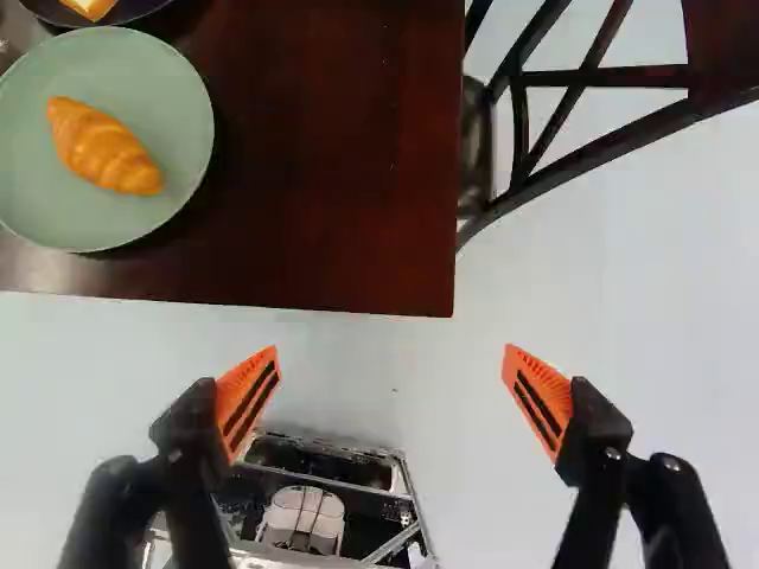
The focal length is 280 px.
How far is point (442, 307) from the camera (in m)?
0.33
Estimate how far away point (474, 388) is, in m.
1.05
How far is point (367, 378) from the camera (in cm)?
100.1
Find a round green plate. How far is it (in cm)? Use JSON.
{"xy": [178, 126], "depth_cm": 30.2}
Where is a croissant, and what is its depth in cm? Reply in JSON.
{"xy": [106, 148], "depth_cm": 26.4}
